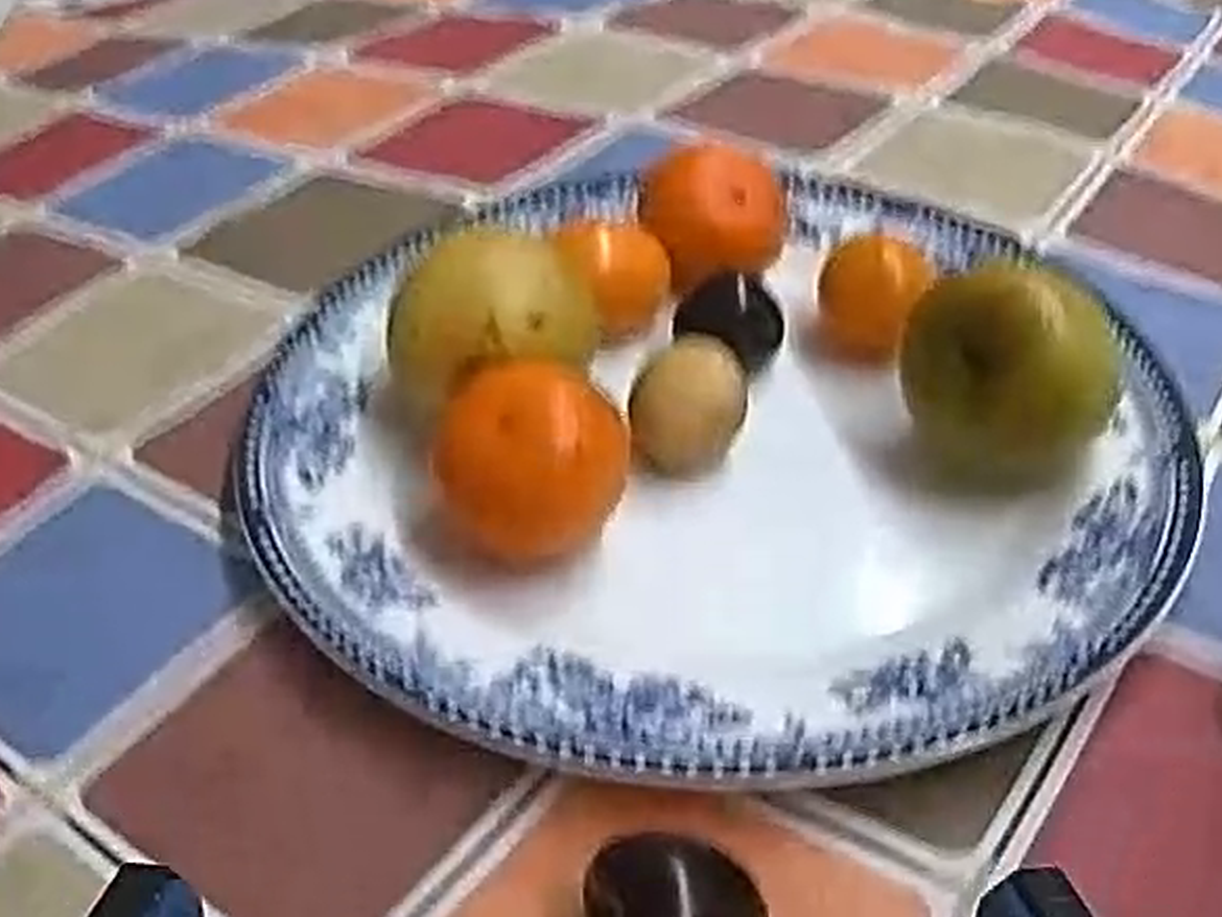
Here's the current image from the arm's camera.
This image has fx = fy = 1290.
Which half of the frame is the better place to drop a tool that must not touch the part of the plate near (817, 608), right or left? left
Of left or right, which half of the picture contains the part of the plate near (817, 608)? right
